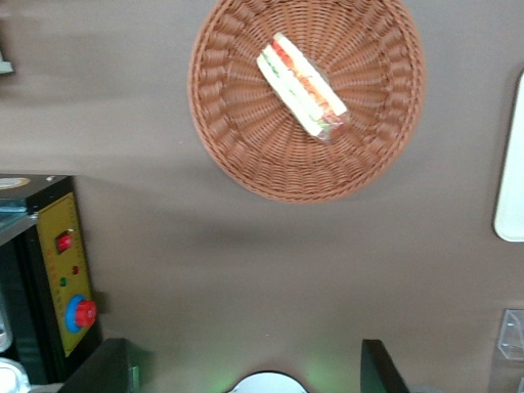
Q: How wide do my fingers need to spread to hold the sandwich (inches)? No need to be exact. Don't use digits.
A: two inches
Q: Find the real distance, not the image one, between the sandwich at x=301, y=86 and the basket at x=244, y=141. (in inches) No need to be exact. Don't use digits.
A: five inches
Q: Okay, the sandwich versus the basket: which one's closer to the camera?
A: the sandwich
